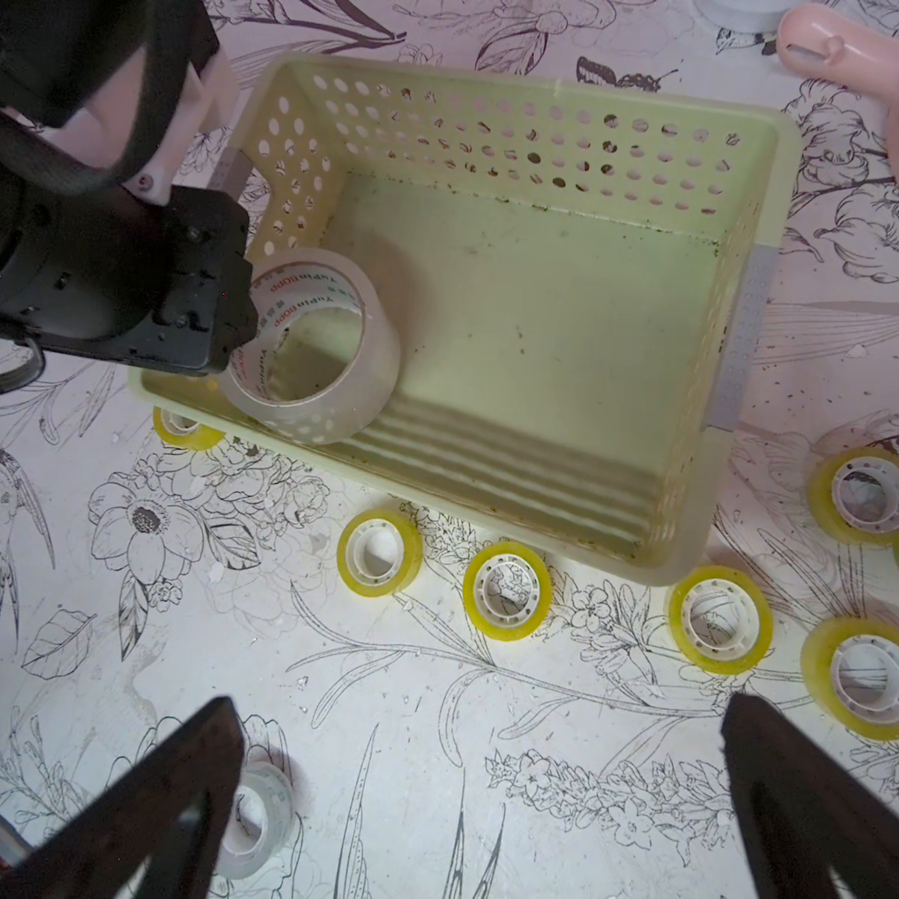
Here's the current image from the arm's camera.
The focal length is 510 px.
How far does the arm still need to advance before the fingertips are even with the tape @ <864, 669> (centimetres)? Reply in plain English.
The gripper's remaining advance to be level with the tape @ <864, 669> is 11.5 cm.
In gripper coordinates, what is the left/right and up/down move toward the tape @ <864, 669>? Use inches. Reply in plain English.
In gripper coordinates, pointing the fingers straight at the tape @ <864, 669> calls for a shift of 7.3 in to the right and 4.6 in down.
